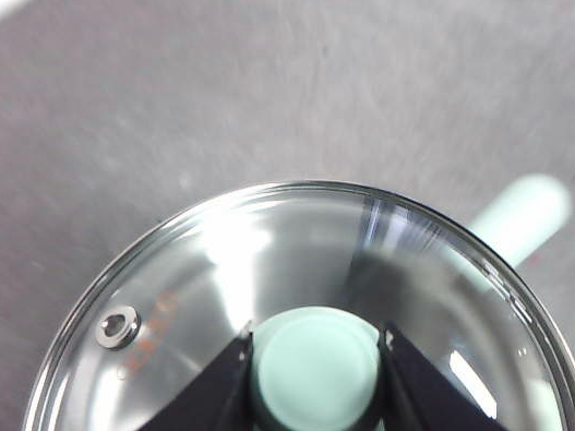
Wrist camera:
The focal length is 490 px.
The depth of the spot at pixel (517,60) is 18.1 in.
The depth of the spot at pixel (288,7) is 20.0 in.
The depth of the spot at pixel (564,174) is 15.3 in.
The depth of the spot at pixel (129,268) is 6.5 in.
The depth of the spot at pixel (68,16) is 19.6 in.
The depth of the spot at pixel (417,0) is 20.1 in.
